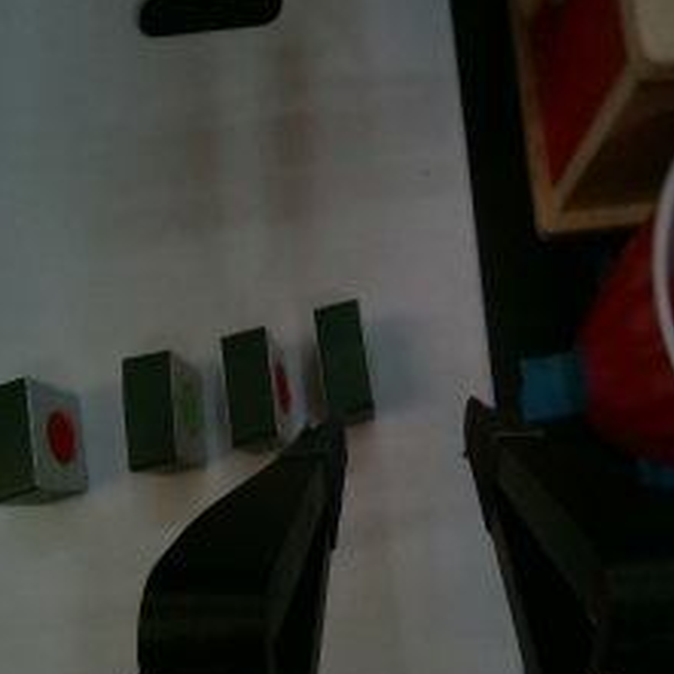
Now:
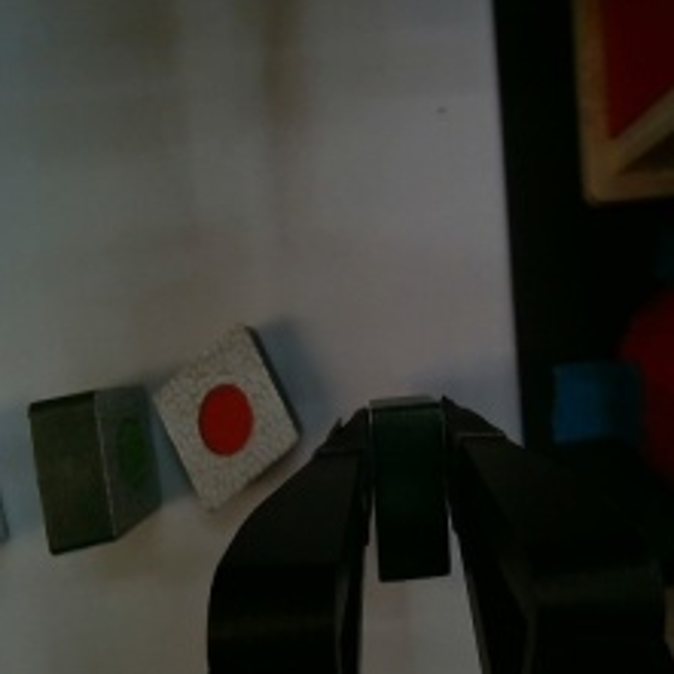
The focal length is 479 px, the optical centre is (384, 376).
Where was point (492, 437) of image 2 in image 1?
on the gripper
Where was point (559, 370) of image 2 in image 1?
[524, 363]
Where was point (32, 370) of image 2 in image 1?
[118, 355]
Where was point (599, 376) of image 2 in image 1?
[557, 368]
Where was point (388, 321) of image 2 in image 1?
[390, 324]
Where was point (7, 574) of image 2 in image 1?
[83, 514]
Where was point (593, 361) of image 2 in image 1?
[551, 356]
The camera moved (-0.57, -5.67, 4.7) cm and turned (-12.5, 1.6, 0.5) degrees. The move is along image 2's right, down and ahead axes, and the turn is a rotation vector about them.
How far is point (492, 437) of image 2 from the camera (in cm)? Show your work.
Match in image 1: it moves with the camera, so can't triangulate
Depth ≈ 11.5 cm
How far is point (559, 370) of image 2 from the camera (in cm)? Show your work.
Match in image 1: (524, 363)
Lens distortion: small
With the camera's turn undone = (524, 363) rotated by (12.5, -1.6, -0.5) degrees = (513, 255)
Parallax in y = 255 − 370 = -115 px
Pixels from centre = 255 − 376 = -121 px
Depth = (focal length × move down − pixels from centre × move ahead) ÷ parallax = (479 × (-5.67) − (-121) × 4.7) ÷ (-115) = (-2715.93 − (-568.7)) ÷ (-115) = -2147.23 ÷ (-115) = 18.7 cm
